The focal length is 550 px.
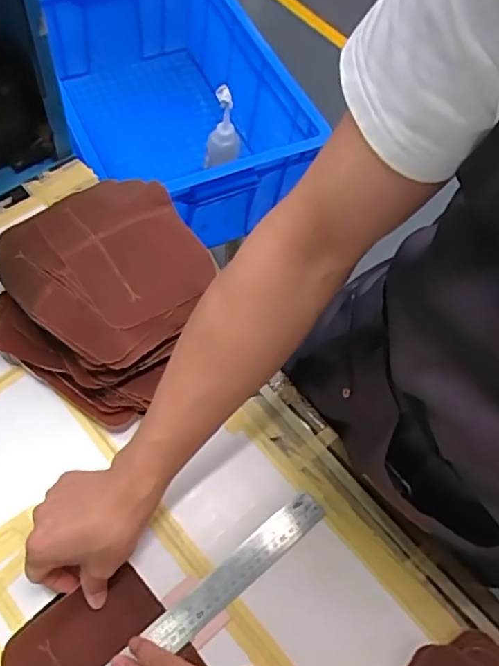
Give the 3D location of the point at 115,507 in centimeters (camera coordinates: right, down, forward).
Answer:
(-10.2, 13.2, 41.0)

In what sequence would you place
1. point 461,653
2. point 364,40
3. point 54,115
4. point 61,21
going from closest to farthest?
point 364,40, point 461,653, point 54,115, point 61,21

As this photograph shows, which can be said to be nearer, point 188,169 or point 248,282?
point 248,282

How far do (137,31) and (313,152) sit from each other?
0.483 m

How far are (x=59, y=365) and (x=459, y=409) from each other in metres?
0.362

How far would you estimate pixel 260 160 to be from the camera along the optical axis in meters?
0.808

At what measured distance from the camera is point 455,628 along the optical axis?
49.2 cm

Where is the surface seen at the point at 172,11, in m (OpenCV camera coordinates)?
(-0.147, -0.606, 1.059)

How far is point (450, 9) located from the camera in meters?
0.256

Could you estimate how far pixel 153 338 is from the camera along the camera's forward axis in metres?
0.515

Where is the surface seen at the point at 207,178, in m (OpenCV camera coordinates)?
(-0.060, -0.216, 0.785)

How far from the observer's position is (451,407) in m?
0.354

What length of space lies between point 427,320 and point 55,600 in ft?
1.239

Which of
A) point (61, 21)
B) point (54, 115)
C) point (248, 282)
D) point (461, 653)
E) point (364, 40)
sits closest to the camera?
point (364, 40)

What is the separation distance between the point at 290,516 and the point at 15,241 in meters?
0.395

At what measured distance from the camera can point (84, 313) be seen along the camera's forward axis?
502 mm

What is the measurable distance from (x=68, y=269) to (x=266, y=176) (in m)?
0.420

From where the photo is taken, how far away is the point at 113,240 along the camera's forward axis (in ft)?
1.729

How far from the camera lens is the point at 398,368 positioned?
397 millimetres

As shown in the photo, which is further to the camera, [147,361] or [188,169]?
[188,169]

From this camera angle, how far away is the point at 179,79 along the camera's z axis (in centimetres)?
112.0

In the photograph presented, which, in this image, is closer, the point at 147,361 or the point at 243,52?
the point at 147,361

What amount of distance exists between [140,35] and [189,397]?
0.918 meters
